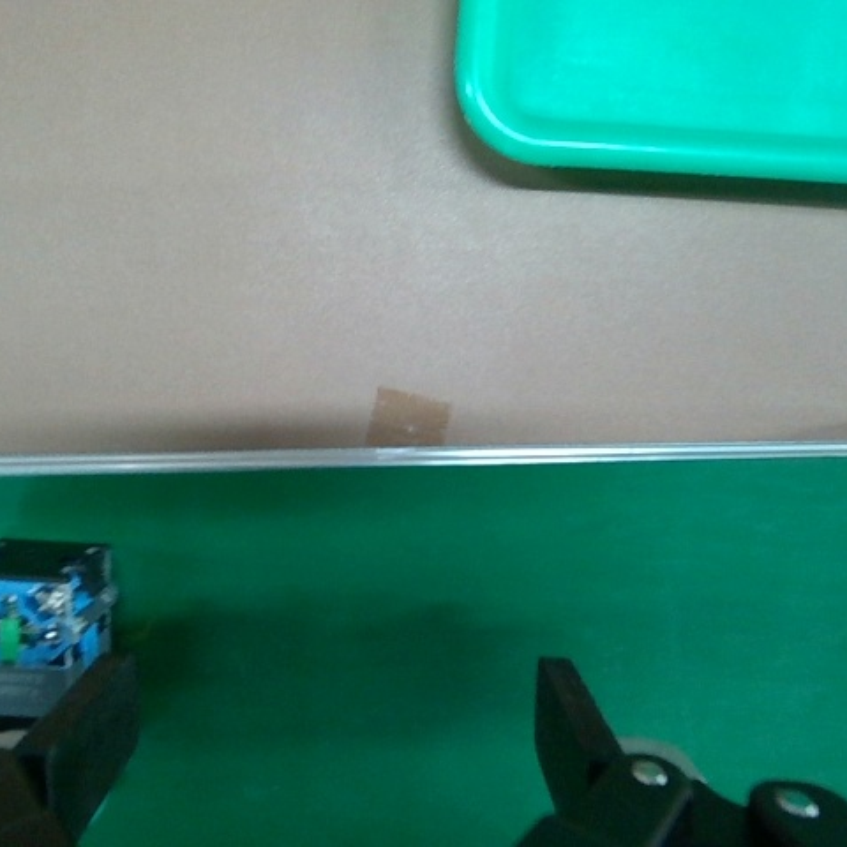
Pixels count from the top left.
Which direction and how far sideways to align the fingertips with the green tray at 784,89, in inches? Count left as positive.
-6.2

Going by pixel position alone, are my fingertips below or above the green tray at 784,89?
below

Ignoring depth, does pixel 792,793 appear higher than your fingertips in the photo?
no

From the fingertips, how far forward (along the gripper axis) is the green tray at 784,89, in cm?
10.4

